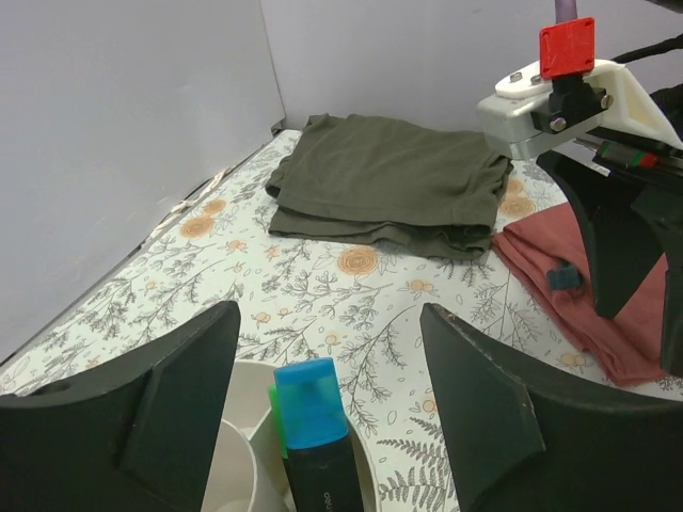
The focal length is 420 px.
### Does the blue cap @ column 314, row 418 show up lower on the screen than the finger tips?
yes

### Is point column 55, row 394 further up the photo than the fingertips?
no

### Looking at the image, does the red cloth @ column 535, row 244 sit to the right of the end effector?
yes

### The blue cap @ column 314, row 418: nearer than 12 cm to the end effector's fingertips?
yes

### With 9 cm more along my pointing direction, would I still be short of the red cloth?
yes

